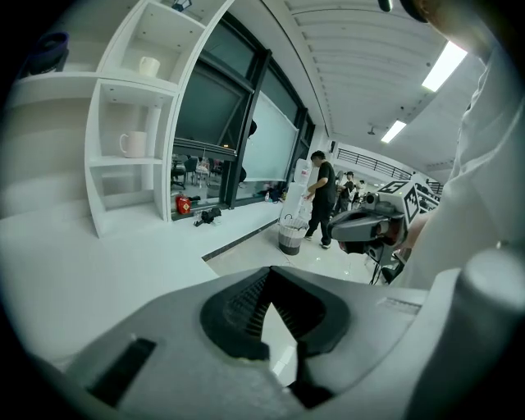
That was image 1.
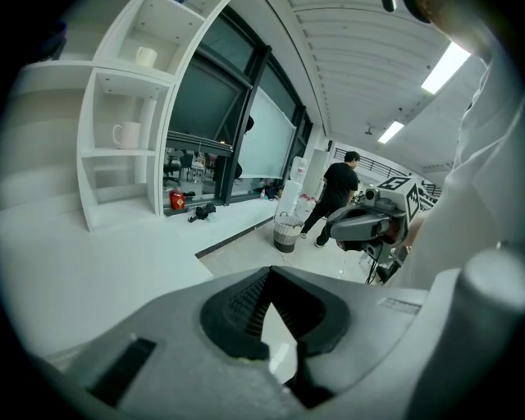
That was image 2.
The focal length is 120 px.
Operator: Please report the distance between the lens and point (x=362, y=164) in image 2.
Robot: 5.14 m
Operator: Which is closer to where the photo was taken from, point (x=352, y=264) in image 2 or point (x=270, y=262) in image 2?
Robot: point (x=270, y=262) in image 2
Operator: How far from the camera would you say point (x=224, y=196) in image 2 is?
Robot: 1.56 m
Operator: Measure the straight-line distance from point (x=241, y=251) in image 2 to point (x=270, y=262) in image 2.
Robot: 0.38 m
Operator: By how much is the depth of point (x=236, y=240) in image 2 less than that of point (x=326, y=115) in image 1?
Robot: 1.05 m
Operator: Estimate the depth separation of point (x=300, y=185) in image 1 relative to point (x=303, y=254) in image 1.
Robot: 0.54 m
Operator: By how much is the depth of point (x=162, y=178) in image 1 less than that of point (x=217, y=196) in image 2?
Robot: 1.23 m
